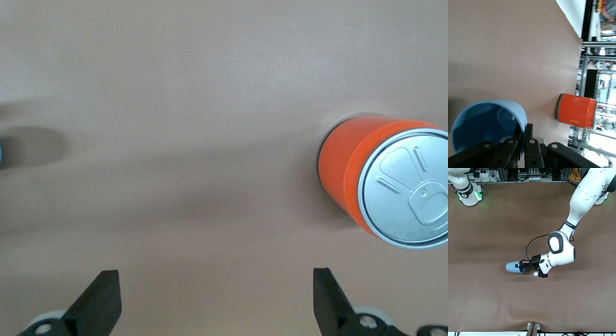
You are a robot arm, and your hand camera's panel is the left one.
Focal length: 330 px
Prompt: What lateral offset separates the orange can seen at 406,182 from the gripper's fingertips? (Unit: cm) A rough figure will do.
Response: right by 23

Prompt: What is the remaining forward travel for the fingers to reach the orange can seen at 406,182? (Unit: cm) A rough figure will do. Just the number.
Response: 26

